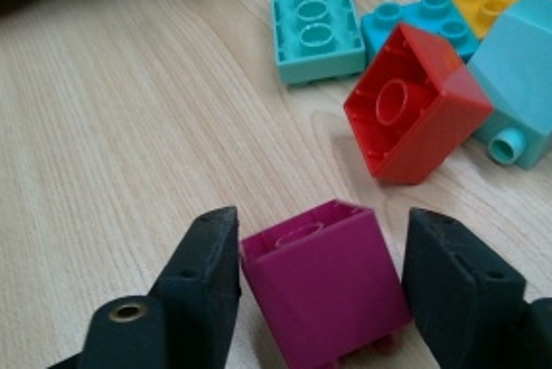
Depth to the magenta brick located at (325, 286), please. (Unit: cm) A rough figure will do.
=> about 8 centimetres
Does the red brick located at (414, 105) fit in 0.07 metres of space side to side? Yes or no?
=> yes
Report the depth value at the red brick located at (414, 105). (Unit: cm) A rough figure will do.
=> about 11 centimetres
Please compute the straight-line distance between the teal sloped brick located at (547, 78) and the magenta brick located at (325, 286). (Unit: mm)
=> about 86 millimetres
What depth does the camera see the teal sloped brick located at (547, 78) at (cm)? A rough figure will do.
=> about 11 centimetres
